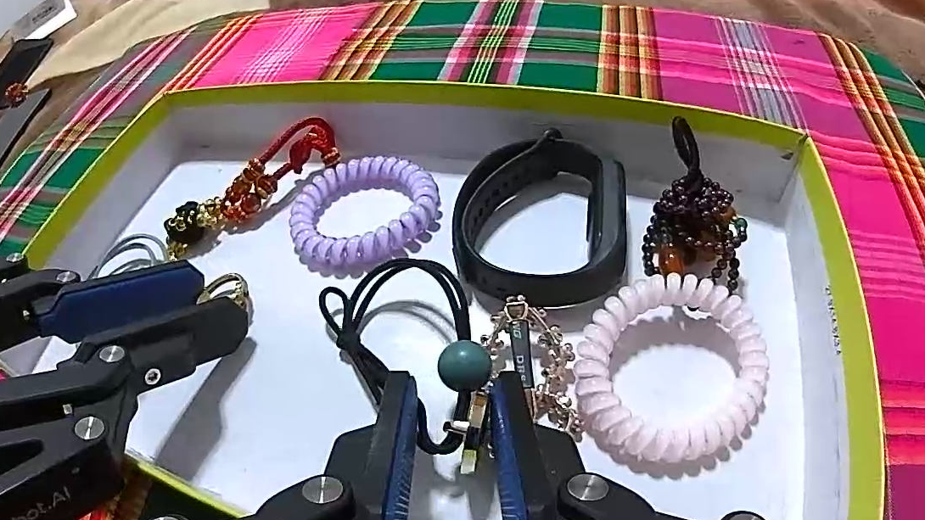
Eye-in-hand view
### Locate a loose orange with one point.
I can't answer that: there isn't a loose orange in the photo.

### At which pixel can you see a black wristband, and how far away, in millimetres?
[611, 232], 147 millimetres

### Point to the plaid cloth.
[709, 54]

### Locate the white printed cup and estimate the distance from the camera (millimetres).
This photo doesn't show any white printed cup.

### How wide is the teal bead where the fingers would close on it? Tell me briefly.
Around 13 millimetres, I'd say.

